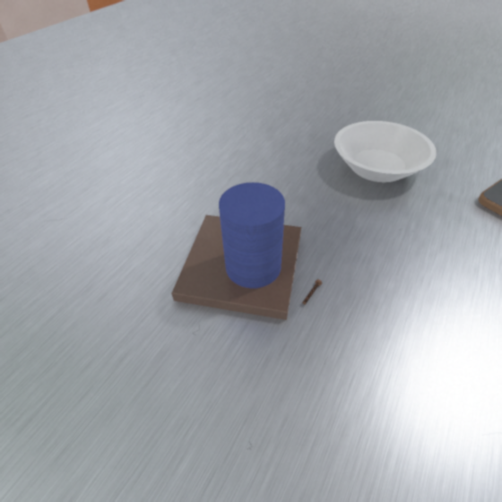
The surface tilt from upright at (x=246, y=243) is 0 degrees.
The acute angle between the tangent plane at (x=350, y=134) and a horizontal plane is 52 degrees.
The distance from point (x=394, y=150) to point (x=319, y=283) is 7.9 inches.
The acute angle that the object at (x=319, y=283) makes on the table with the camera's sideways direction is 55 degrees.
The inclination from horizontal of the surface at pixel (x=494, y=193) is 0 degrees.
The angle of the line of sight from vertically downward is 42 degrees.
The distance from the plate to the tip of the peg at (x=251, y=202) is 2.4 inches.
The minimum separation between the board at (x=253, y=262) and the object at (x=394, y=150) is 3.4 inches.
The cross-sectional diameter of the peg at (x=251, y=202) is 1.6 inches.
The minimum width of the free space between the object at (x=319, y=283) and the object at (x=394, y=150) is 4.9 inches.
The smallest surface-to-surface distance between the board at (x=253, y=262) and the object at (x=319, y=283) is 0.3 inches.
